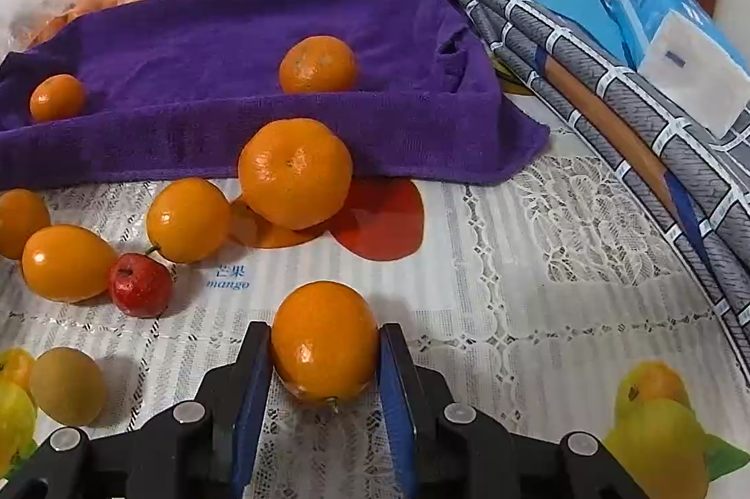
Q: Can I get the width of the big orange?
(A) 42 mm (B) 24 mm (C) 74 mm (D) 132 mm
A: A
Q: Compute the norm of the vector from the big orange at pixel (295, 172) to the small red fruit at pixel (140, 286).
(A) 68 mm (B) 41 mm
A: A
